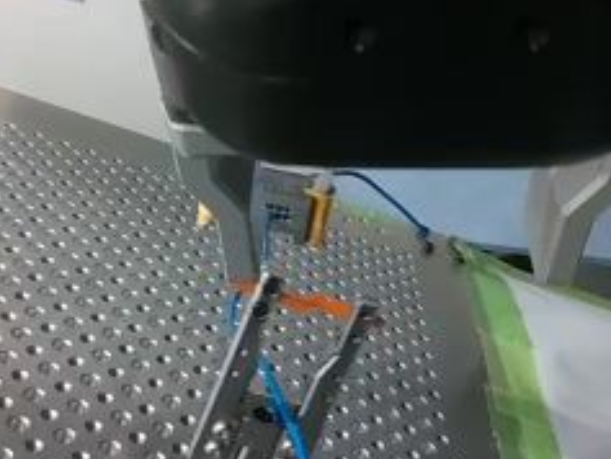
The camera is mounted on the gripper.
depth of the connector at (295,207)
Answer in a sentence.
The camera is separated from the connector at (295,207) by 14.7 inches.
From the camera, how far is the point at (81,419)? Answer in a sentence.
The range from the camera to the point at (81,419) is 14.2 inches.
What's the difference between how far the point at (509,321) is and how far the point at (125,434) is from the camera? Answer in a sentence.
The extra depth of the point at (509,321) over the point at (125,434) is 9.0 inches.
Say the depth of the point at (45,179). Answer in a sentence.
Along the camera's viewing axis, the point at (45,179) is 21.3 inches out.
Which sits in front relative to the camera, the point at (112,3) or the point at (393,11)? Answer in a sentence.
In this photo, of the point at (112,3) and the point at (393,11), the one closer to the camera is the point at (393,11).
